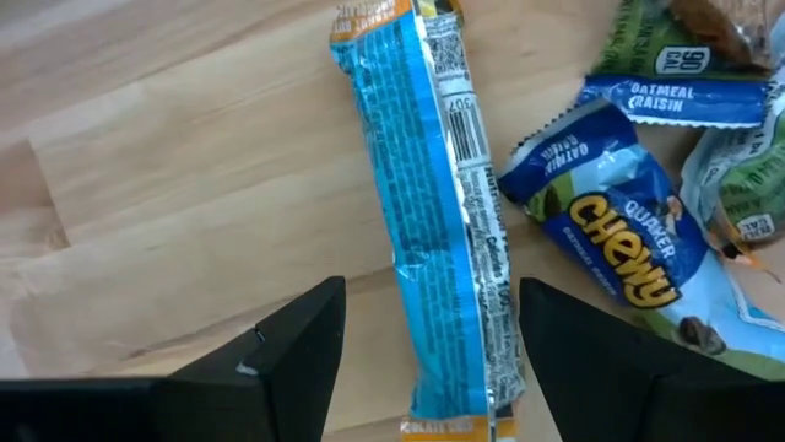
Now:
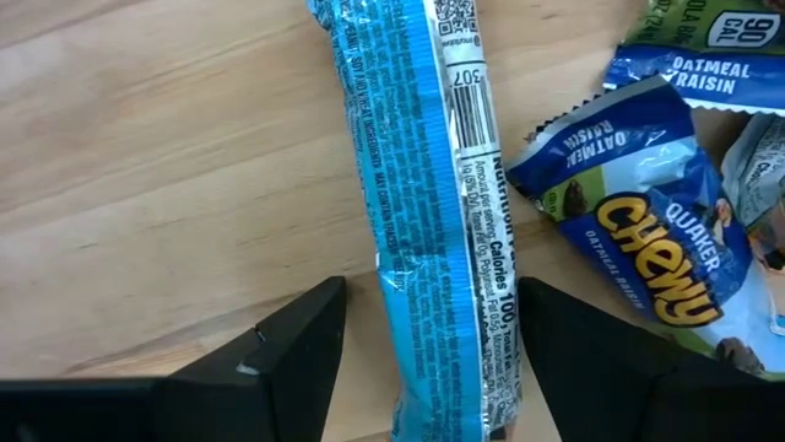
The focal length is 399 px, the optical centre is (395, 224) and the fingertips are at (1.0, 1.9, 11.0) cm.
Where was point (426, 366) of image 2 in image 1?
[436, 343]
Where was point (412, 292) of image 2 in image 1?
[422, 281]
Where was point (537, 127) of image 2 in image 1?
[519, 142]
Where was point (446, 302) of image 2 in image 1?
[451, 289]
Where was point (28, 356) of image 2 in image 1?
[99, 341]
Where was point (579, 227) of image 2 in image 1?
[558, 225]
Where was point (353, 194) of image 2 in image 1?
[372, 203]
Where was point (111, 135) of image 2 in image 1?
[175, 158]
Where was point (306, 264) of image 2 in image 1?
[329, 262]
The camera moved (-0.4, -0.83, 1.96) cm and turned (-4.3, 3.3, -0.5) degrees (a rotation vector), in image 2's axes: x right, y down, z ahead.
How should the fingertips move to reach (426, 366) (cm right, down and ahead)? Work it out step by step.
Match in image 1: (436, 343)
Lens distortion: small
Without the rotation = (436, 343) rotated by (4.3, -3.3, 0.5) degrees = (411, 311)
Parallax in y = 311 − 366 = -55 px
Pixels from centre = 311 − 224 = 87 px
Depth = (focal length × move down − pixels from centre × move ahead) ÷ parallax = (399 × (-0.83) − 87 × 1.96) ÷ (-55) = (-331.17 − 170.52) ÷ (-55) = -501.69 ÷ (-55) = 9.1 cm
Right of the camera = (x − centre x) × depth ÷ focal length = (426 − 395) × 9.1 ÷ 399 = 0.7 cm
Down from the camera = (y − centre y) × depth ÷ focal length = (366 − 224) × 9.1 ÷ 399 = 3.2 cm
From the fingertips = (right, down, depth) − fingertips = (0.7, 3.2, 9.1) − (1.0, 1.9, 11.0) = (-0.3, 1.3, -1.9) cm
Between the fingers? yes
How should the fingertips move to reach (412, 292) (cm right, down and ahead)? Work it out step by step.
Match in image 1: (422, 281)
Lens distortion: small
Without the rotation = (422, 281) rotated by (4.3, -3.3, 0.5) degrees = (398, 251)
Parallax in y = 251 − 292 = -41 px
Pixels from centre = 251 − 224 = 27 px
Depth = (focal length × move down − pixels from centre × move ahead) ÷ parallax = (399 × (-0.83) − 27 × 1.96) ÷ (-41) = (-331.17 − 52.92) ÷ (-41) = -384.09 ÷ (-41) = 9.4 cm
Right of the camera = (x − centre x) × depth ÷ focal length = (412 − 395) × 9.4 ÷ 399 = 0.4 cm
Down from the camera = (y − centre y) × depth ÷ focal length = (292 − 224) × 9.4 ÷ 399 = 1.6 cm
From the fingertips = (right, down, depth) − fingertips = (0.4, 1.6, 9.4) − (1.0, 1.9, 11.0) = (-0.6, -0.3, -1.6) cm
Between the fingers? yes
